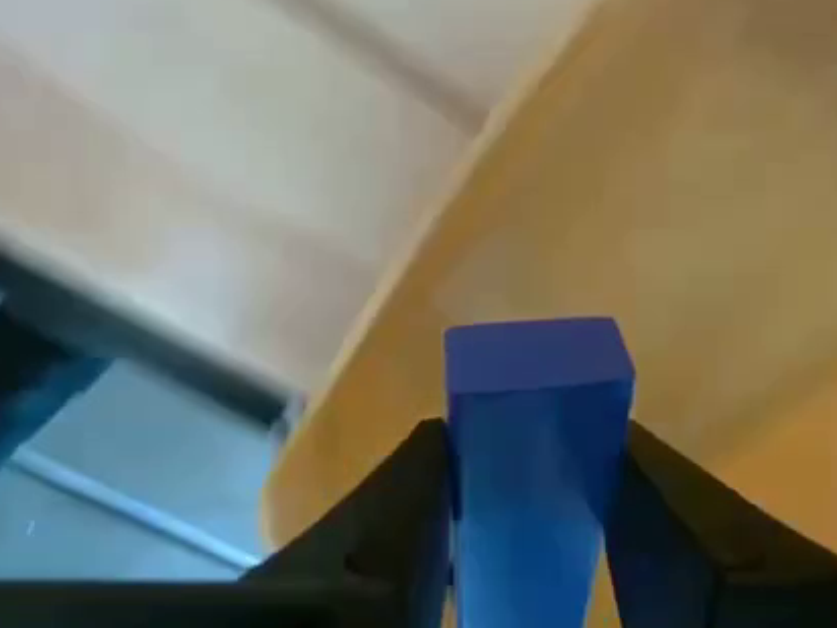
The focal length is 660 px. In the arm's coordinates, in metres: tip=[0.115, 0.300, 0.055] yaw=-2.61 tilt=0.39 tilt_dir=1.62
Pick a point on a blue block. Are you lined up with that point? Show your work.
Blue block: pixel (535, 456)
Going straight down, the gripper lands at: (510, 449)
Gap right in the image ≈ 0.003 m
Gap up in the image ≈ 0.012 m
Image right, in the arm's axes = (cos(yaw), sin(yaw)) = (cos(-2.61), sin(-2.61)) = (-0.862, -0.507)
Image up, in the arm's axes = (-sin(yaw), cos(yaw)) = (0.507, -0.862)
Move = gap right × image right + gap up × image up = 0.003 × (-0.862, -0.507) + 0.012 × (0.507, -0.862) = (0.003, -0.012) m
New position = tip + move = (0.115, 0.300) + (0.003, -0.012) = (0.118, 0.288) m
Length of the move = √(0.003² + (-0.012)²) = 0.012 m
Lined up (within 0.02 m)? 0.012 < 0.02, so yes
